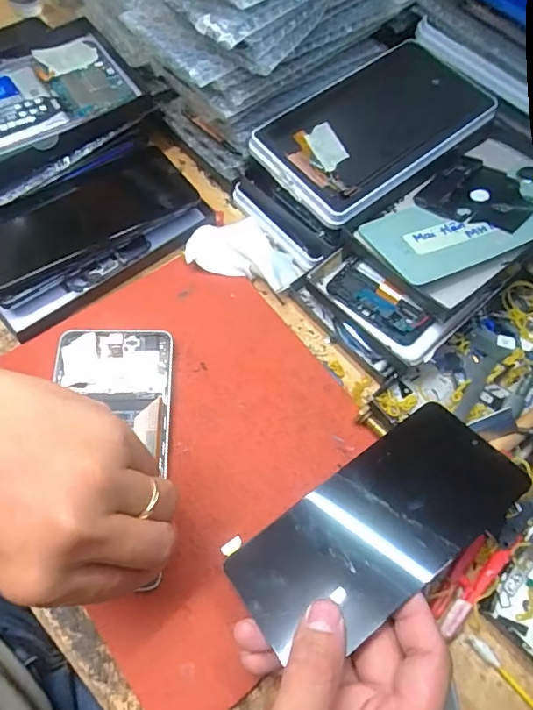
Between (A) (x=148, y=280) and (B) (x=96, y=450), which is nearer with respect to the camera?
(B) (x=96, y=450)

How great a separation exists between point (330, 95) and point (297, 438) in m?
0.262

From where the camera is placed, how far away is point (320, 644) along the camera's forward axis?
0.712ft

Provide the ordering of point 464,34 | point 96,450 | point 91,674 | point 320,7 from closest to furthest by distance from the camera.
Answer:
point 96,450
point 91,674
point 320,7
point 464,34

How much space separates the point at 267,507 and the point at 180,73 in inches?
11.44

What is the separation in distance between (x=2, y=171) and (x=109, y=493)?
0.920 ft

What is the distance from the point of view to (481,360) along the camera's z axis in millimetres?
350

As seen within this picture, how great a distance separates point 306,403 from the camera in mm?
332

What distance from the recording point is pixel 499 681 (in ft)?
0.891

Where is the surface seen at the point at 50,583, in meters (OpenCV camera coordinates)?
(-0.084, 0.089, 0.194)

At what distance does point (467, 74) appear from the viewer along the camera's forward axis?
0.376m

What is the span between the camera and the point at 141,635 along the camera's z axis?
267mm

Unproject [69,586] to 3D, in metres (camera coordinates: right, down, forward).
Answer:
(-0.079, 0.094, 0.201)

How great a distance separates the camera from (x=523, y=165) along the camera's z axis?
1.233ft

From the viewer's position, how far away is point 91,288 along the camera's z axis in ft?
1.170

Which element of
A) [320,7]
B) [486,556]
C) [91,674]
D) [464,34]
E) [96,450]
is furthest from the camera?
[464,34]

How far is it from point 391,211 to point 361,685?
29.6 centimetres

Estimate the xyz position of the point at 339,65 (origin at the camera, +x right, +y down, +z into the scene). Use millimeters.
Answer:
(57, -227, 392)

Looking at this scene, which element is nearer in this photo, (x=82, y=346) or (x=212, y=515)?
(x=212, y=515)

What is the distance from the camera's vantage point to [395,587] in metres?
0.247

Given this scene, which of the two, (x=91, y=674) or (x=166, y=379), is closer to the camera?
(x=91, y=674)

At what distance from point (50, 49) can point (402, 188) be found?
291 millimetres

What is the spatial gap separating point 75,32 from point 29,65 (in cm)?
5.5
